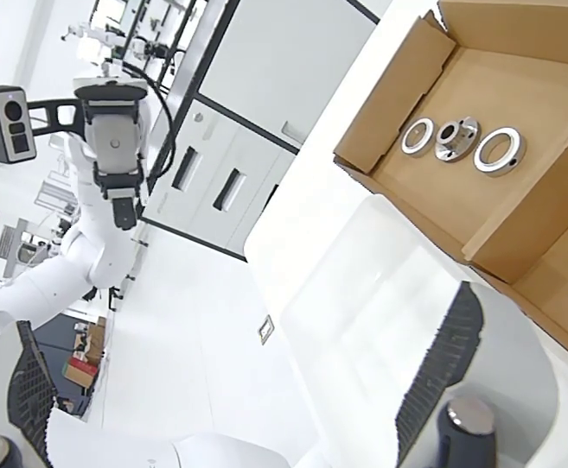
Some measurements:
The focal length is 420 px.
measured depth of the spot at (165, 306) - 384.6 cm
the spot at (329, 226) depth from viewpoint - 71.2 cm
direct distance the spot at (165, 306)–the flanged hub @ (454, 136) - 369.3 cm
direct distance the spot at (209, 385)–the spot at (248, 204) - 177.0 cm
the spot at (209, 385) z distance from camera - 254.0 cm
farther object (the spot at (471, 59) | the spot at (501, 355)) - the spot at (471, 59)
